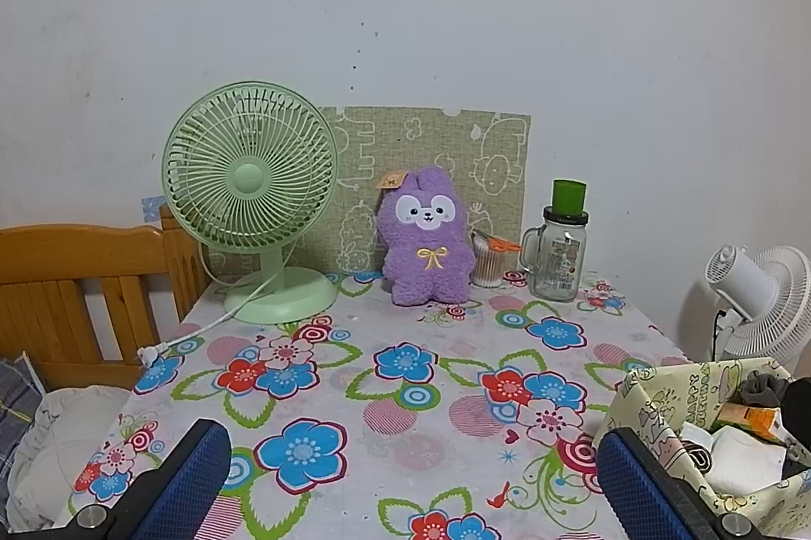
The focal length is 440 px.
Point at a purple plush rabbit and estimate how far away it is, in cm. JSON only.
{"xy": [425, 236], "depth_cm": 64.1}
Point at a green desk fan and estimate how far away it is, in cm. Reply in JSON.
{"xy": [252, 199], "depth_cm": 48.1}
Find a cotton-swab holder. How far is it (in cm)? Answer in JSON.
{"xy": [489, 263], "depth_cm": 70.6}
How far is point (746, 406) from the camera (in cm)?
30.9
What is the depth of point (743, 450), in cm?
27.7
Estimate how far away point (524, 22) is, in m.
0.623
